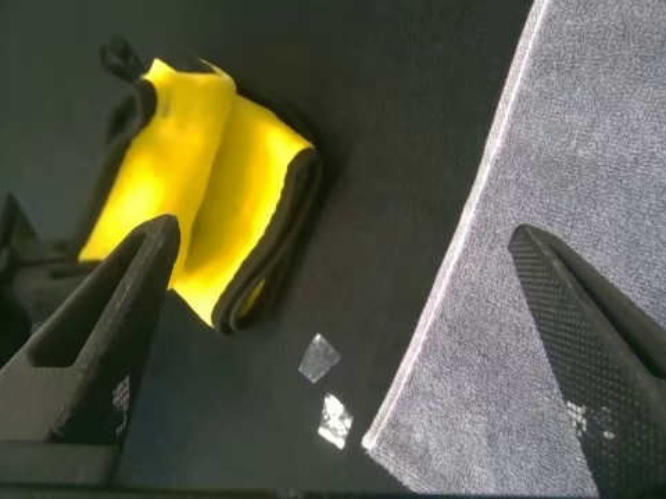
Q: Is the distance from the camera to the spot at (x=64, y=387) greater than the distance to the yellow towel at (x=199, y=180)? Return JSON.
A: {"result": false}
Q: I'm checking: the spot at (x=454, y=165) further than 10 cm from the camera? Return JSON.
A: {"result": true}
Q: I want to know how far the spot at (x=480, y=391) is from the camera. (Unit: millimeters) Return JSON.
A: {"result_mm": 208}
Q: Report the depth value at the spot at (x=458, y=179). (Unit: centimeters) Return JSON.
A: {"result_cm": 21.8}
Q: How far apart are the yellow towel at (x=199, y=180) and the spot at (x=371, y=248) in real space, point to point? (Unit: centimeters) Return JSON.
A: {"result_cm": 10.6}
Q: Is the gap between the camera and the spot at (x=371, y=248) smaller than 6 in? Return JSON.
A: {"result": false}
